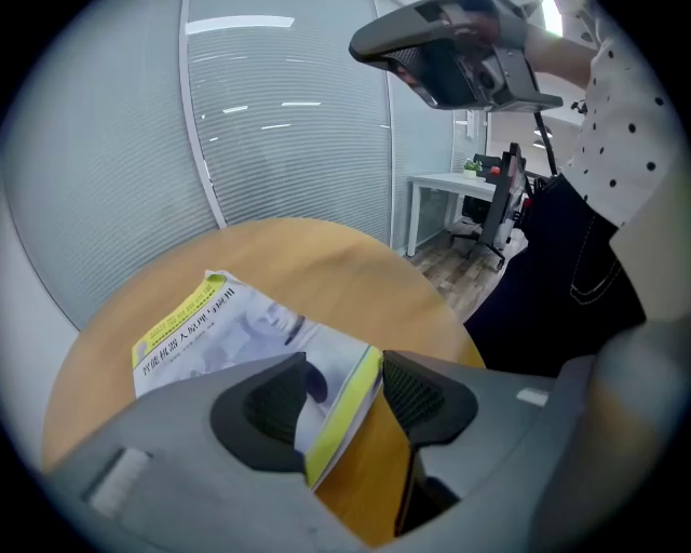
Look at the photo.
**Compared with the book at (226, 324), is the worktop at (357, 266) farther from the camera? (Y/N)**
Y

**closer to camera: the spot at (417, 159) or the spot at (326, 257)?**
the spot at (326, 257)

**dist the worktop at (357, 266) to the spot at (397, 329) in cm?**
approx. 10.9 centimetres

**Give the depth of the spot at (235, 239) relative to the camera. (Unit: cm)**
approx. 38.8 centimetres

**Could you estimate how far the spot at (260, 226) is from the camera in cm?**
approx. 44.5 centimetres

